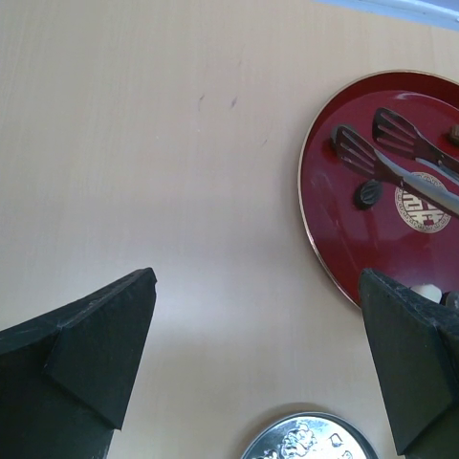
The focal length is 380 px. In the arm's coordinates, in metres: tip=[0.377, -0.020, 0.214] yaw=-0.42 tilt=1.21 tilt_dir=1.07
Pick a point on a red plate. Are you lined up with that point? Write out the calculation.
Red plate: pixel (458, 258)
Where the gripper would land if lowered straight down: (220, 320)
Offset right in the image ≈ 0.252 m
Offset up in the image ≈ 0.066 m
Image right, in the arm's axes = (cos(yaw), sin(yaw)) = (cos(-0.42), sin(-0.42)) = (0.913, -0.408)
Image up, in the arm's axes = (-sin(yaw), cos(yaw)) = (0.408, 0.913)
Move = offset right * image right + offset up * image up = 0.252 * (0.913, -0.408) + 0.066 * (0.408, 0.913) = (0.257, -0.043) m
New position = tip + move = (0.377, -0.020) + (0.257, -0.043) = (0.634, -0.063) m
Distance to move = sqrt(0.257^2 + (-0.043)^2) = 0.261 m
Lined up (within 0.02 m)? 0.261 >= 0.02, so no
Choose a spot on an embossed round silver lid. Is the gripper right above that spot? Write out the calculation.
Embossed round silver lid: pixel (303, 435)
Where the gripper would land if lowered straight down: (220, 320)
Offset right in the image ≈ 0.075 m
Offset up in the image ≈ -0.098 m
Image right, in the arm's axes = (cos(yaw), sin(yaw)) = (cos(-0.42), sin(-0.42)) = (0.913, -0.408)
Image up, in the arm's axes = (-sin(yaw), cos(yaw)) = (0.408, 0.913)
Move = offset right * image right + offset up * image up = 0.075 * (0.913, -0.408) + (-0.098) * (0.408, 0.913) = (0.028, -0.120) m
New position = tip + move = (0.377, -0.020) + (0.028, -0.120) = (0.405, -0.140) m
Distance to move = sqrt(0.028^2 + (-0.120)^2) = 0.123 m
Lined up (within 0.02 m)? 0.123 >= 0.02, so no
